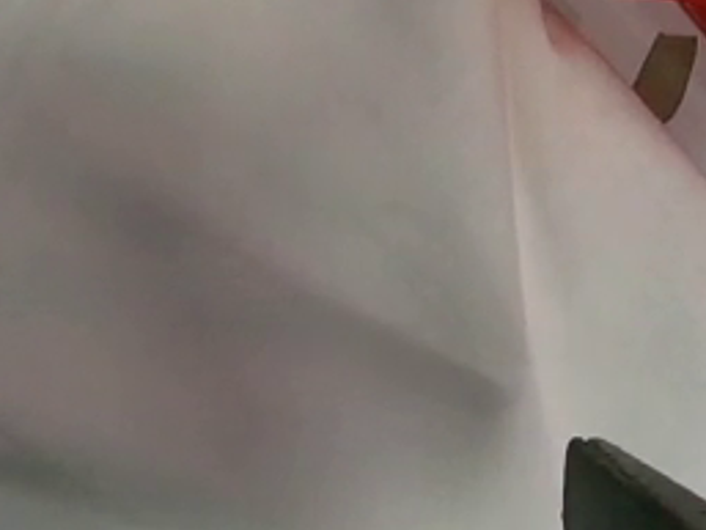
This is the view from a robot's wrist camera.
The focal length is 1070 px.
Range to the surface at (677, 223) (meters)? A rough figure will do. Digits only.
0.17

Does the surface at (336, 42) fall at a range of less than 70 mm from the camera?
No

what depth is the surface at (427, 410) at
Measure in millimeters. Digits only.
162

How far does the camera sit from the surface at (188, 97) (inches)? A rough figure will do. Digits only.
5

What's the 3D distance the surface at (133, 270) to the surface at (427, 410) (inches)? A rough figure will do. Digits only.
2

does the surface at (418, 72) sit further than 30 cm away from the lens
No

